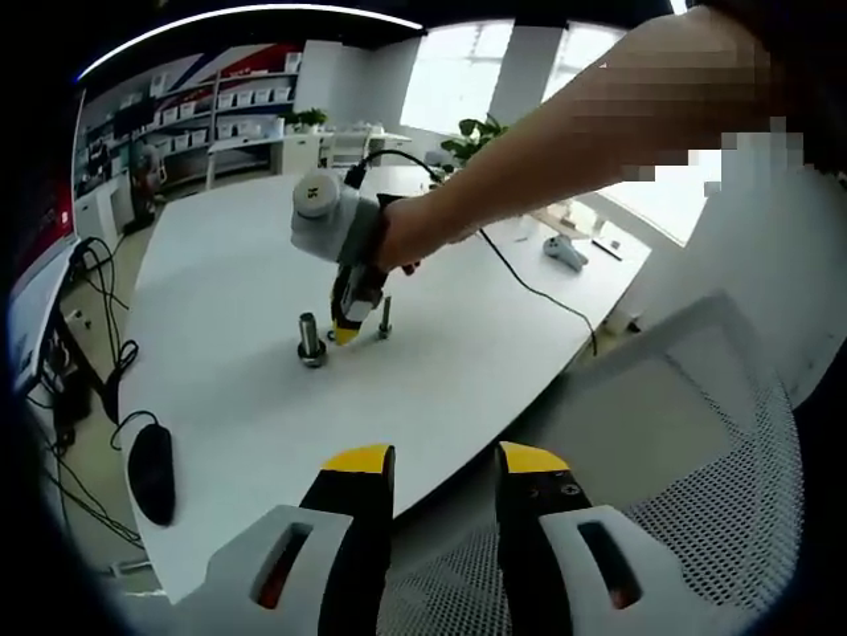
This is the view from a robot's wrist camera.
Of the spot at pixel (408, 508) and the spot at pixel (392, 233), the spot at pixel (408, 508) is lower.
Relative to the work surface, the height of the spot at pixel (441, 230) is 18.2 cm.
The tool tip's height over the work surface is 15.6 cm.
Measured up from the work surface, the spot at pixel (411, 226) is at 17.8 cm.
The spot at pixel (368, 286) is 10.6 cm above the work surface.
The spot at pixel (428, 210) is 19.6 cm above the work surface.
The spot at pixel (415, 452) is 0.0 cm above the work surface.
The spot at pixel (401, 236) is 16.6 cm above the work surface.
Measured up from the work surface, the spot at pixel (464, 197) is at 21.7 cm.
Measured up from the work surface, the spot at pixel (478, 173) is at 24.0 cm.
